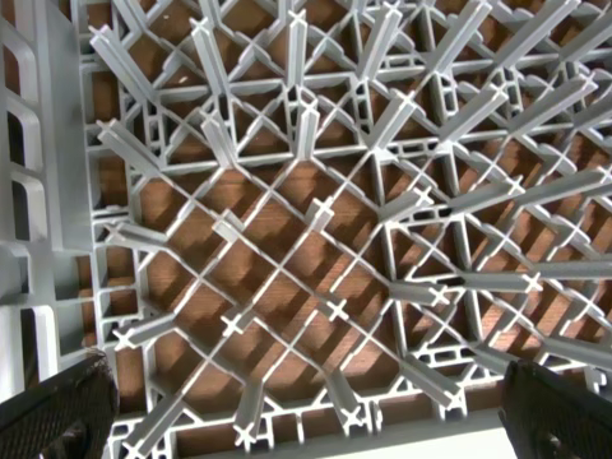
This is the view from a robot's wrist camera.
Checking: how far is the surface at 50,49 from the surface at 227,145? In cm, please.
About 13.0 cm, straight-line.
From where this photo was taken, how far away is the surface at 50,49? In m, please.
Estimated at 0.259 m.
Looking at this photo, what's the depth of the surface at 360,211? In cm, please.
That's 30.7 cm.
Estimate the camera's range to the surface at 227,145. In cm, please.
Roughly 25.0 cm from the viewpoint.
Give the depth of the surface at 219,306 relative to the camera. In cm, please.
The surface at 219,306 sits about 29.6 cm away.
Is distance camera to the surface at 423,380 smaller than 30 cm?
Yes.
